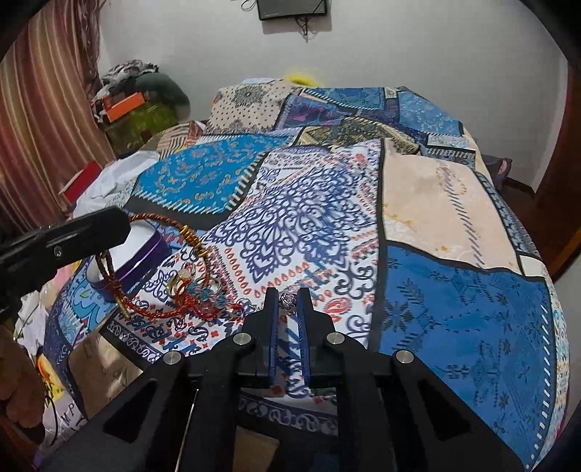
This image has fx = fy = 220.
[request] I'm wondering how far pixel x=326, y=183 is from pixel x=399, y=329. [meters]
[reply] That's roughly 0.134m.
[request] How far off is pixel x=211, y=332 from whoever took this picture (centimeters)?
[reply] I'd estimate 11.9cm.
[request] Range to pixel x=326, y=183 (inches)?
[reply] It's about 7.5in away.
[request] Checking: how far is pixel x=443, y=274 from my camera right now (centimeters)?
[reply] The camera is 13.1cm from pixel x=443, y=274.
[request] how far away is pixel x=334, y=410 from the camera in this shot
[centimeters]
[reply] 7.4cm from the camera.
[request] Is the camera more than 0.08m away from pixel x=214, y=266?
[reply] Yes
